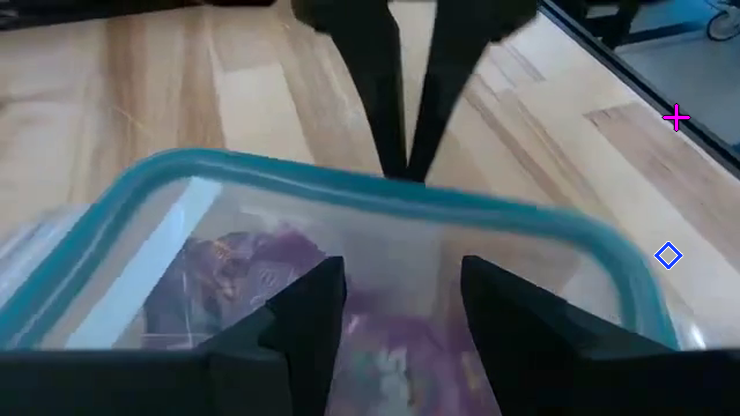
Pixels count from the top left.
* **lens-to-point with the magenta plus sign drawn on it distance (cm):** 19.8
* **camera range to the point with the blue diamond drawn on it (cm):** 15.7
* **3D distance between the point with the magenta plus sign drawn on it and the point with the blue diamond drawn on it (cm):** 8.9
